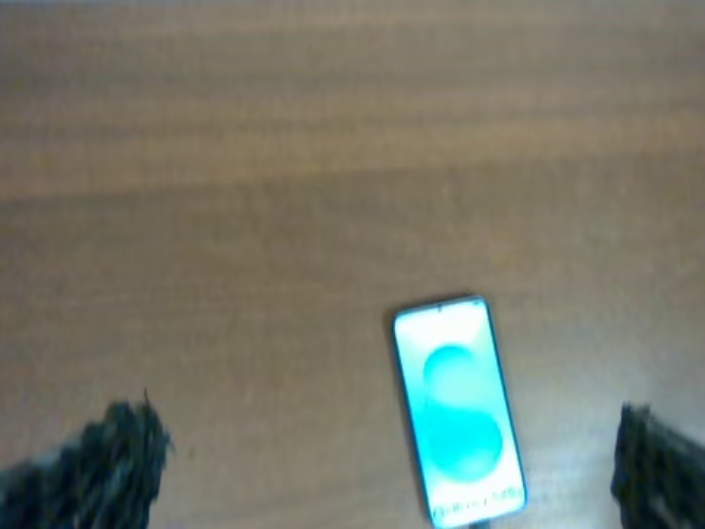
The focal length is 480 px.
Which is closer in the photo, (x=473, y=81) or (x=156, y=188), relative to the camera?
(x=156, y=188)

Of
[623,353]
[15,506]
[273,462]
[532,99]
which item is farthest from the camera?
[532,99]

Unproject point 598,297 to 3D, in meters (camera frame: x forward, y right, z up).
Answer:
(0.371, 0.201, -0.027)

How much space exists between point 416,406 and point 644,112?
1.050 ft

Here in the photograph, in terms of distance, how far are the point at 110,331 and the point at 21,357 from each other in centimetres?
5.8

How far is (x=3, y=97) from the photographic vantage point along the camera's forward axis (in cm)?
36.7

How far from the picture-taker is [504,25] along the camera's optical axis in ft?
1.30

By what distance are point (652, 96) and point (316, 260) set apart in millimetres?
329

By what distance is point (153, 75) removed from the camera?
0.38 metres

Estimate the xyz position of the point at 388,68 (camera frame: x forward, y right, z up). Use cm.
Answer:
(38.6, 3.0, 15.9)

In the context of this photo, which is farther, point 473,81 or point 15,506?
point 473,81

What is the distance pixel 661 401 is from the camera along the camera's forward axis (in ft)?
1.19

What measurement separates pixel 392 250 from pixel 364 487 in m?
0.17

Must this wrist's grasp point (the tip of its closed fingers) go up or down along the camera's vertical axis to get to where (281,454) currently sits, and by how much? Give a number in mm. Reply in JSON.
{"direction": "down", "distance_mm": 101}

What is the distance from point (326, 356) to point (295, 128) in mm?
176

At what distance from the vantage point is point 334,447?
34.6 centimetres

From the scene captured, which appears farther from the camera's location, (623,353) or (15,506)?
(623,353)

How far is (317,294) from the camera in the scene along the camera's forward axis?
0.36 metres

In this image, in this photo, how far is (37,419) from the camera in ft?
1.11

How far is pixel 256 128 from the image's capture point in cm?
37.4

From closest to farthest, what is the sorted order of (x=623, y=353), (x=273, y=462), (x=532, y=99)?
(x=273, y=462) → (x=623, y=353) → (x=532, y=99)

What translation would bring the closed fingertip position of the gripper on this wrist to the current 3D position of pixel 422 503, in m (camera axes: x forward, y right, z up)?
(0.249, 0.043, -0.141)

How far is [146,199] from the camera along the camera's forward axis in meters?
0.36

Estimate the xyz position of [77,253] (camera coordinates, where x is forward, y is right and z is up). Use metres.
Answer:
(0.355, -0.193, 0.008)

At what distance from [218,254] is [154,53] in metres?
0.16

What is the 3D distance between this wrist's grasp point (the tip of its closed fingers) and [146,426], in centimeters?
4.7

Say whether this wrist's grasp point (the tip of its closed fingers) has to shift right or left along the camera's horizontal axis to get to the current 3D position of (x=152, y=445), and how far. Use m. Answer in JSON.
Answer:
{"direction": "left", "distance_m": 0.047}
